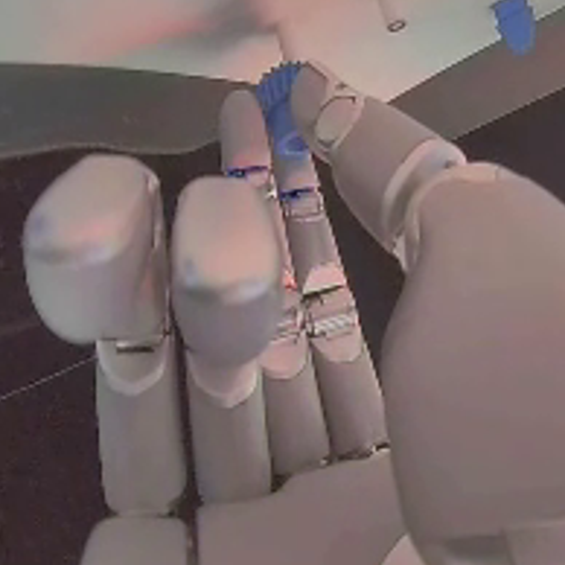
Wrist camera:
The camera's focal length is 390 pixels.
1. Estimate how far point (100, 117) lies from point (196, 53) in the physical scene.
Around 5.5 cm.
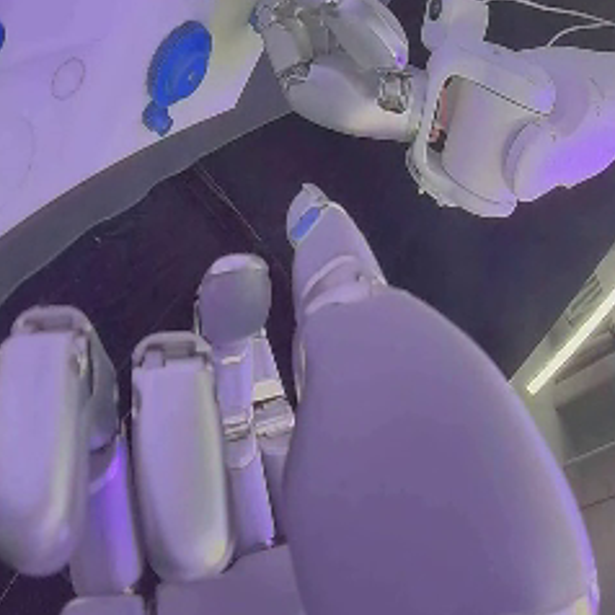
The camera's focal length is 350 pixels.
2. Estimate how far point (133, 140) lies from point (218, 37) in the physical scene.
Around 10.3 cm.
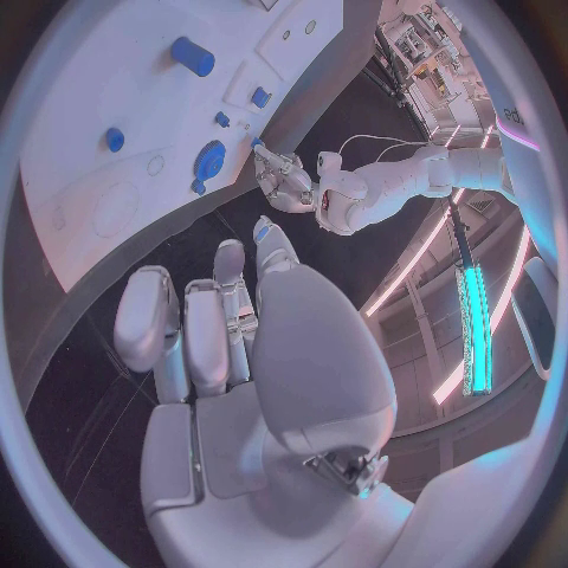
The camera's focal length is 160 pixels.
3. Estimate how far point (355, 247) lies from point (247, 174) in the physical scene.
Around 94.5 cm.
